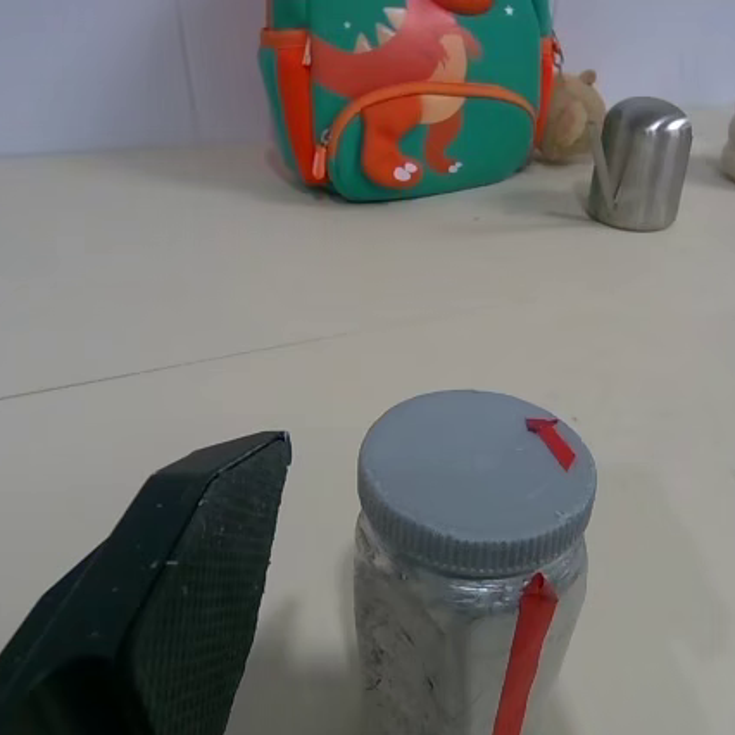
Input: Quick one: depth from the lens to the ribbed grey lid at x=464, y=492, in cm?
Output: About 12.0 cm.
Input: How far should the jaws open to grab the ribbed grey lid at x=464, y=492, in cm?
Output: About 4.3 cm.
